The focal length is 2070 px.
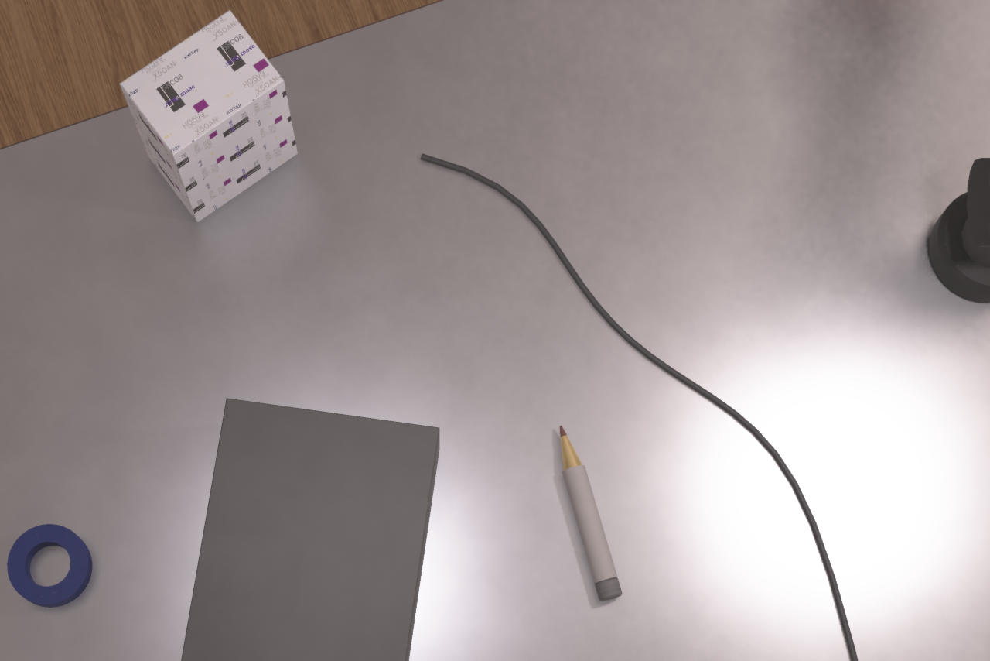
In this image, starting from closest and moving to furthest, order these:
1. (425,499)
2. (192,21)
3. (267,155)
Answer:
(425,499) < (267,155) < (192,21)

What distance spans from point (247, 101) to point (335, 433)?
0.777ft

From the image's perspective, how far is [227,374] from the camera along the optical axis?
153.2 cm

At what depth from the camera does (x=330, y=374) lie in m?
1.535

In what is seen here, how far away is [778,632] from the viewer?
1496mm

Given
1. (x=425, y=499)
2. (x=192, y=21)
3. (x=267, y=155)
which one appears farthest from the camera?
(x=192, y=21)

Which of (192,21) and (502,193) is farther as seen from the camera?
(192,21)

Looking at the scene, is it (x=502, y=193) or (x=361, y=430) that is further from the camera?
(x=502, y=193)

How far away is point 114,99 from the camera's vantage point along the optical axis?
2.451m

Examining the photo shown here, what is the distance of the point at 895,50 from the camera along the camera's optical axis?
63.50 inches

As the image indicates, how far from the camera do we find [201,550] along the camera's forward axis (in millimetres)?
1416

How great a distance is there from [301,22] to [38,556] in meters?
1.127

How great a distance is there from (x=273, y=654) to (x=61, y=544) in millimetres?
190

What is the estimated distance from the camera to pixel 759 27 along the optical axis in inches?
63.56

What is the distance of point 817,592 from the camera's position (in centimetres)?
150.4

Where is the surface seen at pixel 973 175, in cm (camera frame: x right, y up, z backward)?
(33.9, 11.0, -146.5)

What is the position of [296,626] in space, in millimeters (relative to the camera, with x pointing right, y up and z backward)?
(-135, -201, -1405)

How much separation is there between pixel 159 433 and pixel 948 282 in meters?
0.598

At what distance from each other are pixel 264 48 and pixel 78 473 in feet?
3.476

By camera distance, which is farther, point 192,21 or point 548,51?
point 192,21

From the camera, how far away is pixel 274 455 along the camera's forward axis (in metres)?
1.434

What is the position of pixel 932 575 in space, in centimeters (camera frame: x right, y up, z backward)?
(31.9, -17.9, -151.0)

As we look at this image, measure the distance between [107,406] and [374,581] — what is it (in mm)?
258
